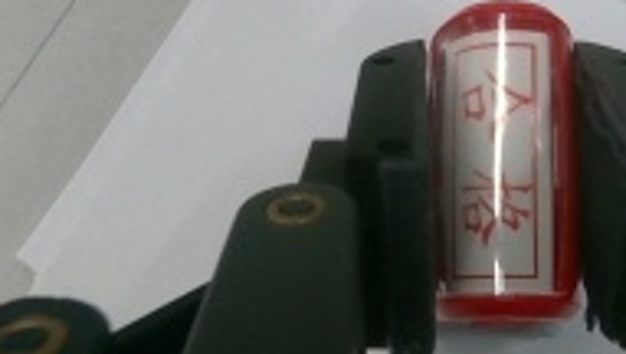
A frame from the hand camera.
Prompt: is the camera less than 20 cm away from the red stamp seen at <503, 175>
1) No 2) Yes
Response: 2

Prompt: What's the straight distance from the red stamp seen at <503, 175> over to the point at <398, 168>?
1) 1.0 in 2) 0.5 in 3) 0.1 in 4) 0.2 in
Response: 1

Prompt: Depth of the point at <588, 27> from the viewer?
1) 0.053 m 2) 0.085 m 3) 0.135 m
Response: 3

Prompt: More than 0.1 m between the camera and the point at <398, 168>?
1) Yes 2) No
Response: 2

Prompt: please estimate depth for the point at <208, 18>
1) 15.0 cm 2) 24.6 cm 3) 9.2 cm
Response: 1

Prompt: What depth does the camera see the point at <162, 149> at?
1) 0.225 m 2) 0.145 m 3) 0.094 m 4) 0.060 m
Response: 2

